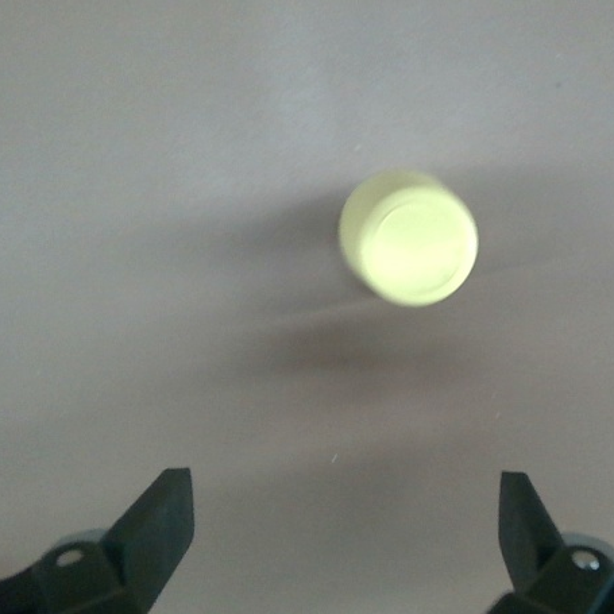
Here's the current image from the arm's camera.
Query: To center the yellow cup on the gripper's axis, what sideways and vertical motion is required? Report lengths in meters. Digits only. Positive means right and up.
Result: 0.022, 0.074
Query: Moving forward 0.044 m along where it's aimed, does the hand stay short of the yellow cup? Return a boolean.
Result: True
